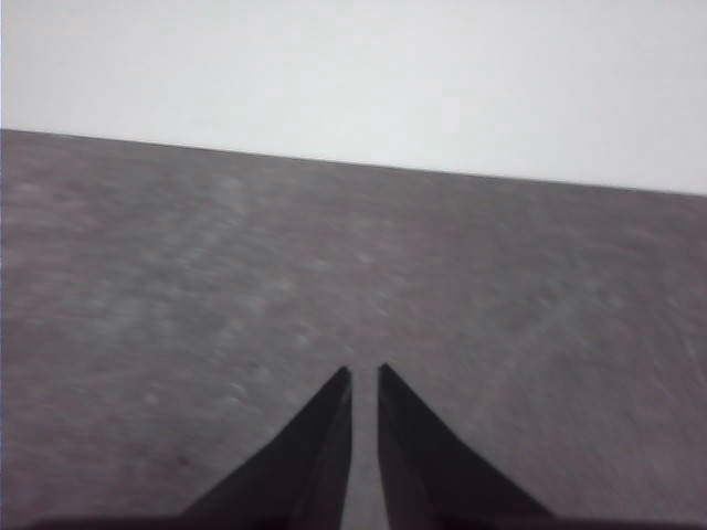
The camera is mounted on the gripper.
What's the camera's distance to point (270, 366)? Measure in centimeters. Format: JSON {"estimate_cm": 34.2}
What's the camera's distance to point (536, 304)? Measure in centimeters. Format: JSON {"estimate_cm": 43.0}
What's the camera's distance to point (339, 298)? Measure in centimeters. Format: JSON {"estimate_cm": 41.8}
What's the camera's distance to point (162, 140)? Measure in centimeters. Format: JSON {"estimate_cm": 73.1}
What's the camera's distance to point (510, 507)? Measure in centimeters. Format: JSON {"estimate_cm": 6.7}
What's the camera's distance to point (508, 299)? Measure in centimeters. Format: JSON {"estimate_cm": 43.3}
